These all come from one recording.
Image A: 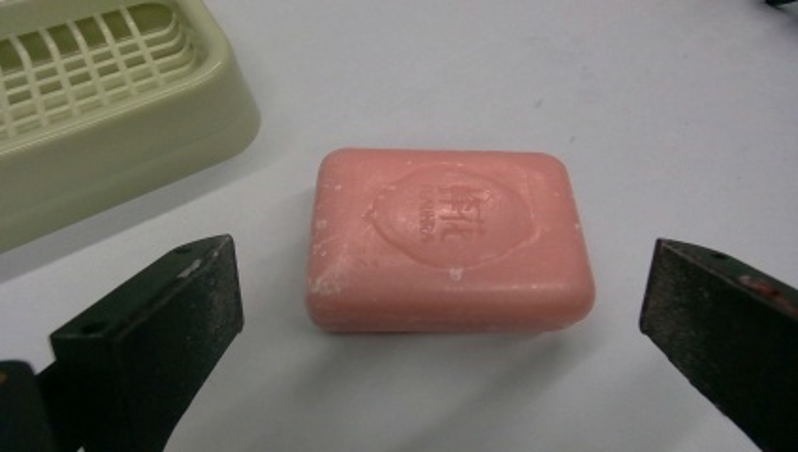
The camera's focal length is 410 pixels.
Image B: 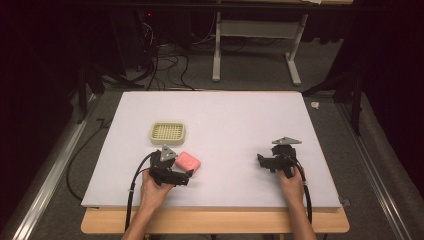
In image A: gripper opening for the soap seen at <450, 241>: 5.1 centimetres
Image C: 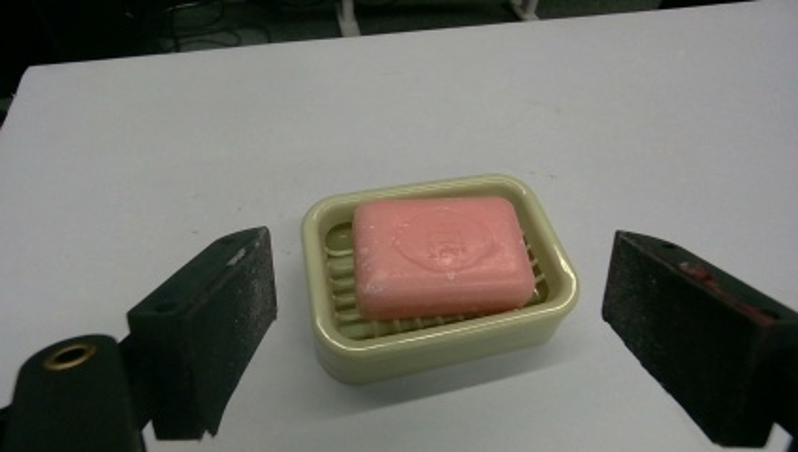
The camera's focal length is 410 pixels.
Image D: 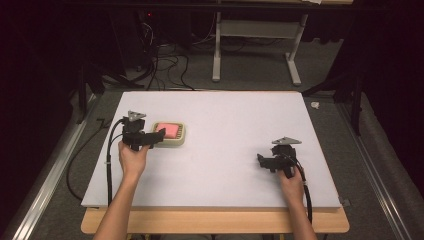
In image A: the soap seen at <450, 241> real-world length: 7.2 centimetres
